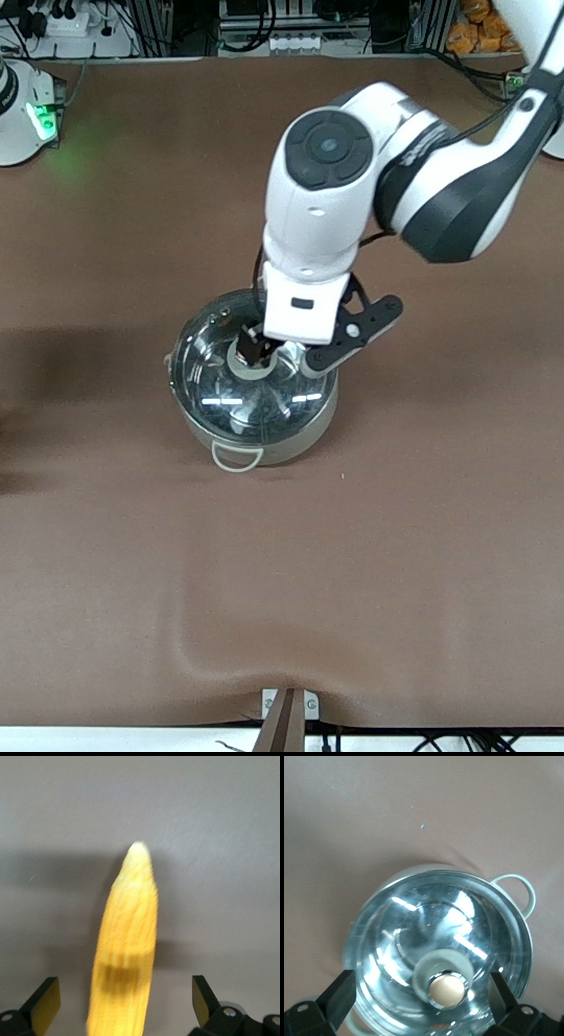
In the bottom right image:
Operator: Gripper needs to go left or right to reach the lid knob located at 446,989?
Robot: right
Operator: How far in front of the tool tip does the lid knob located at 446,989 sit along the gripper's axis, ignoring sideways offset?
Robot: 0.05 m
